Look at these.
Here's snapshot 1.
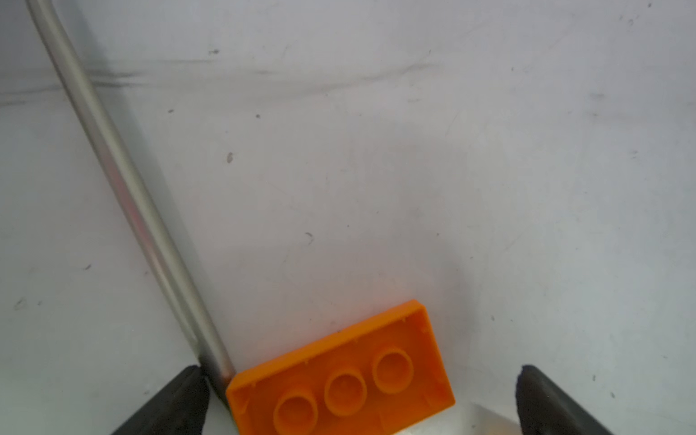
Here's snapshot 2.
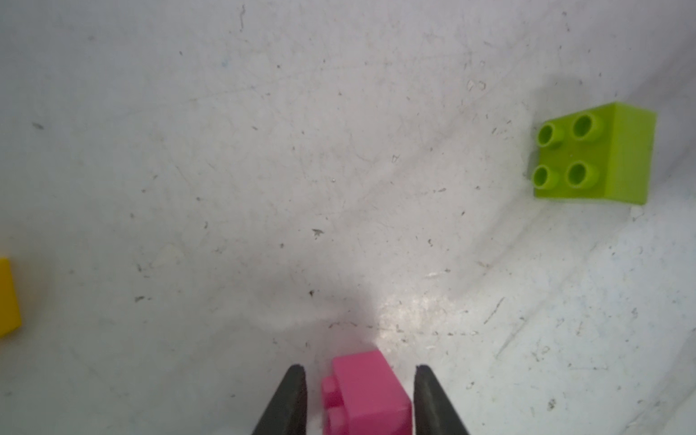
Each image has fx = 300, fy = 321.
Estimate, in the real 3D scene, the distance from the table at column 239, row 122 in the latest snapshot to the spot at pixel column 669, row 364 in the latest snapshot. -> about 9.3 in
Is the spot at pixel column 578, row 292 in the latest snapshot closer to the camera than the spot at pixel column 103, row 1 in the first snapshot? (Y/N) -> N
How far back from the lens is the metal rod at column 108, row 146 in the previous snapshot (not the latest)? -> about 3.9 in
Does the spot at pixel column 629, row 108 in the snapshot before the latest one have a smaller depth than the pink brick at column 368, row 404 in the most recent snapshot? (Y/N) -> N
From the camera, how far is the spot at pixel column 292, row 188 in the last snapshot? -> about 4.1 in
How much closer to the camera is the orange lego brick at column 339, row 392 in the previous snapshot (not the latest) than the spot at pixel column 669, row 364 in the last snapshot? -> 2.5 in
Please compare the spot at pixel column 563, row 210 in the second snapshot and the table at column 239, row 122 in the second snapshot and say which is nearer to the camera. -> the table at column 239, row 122 in the second snapshot
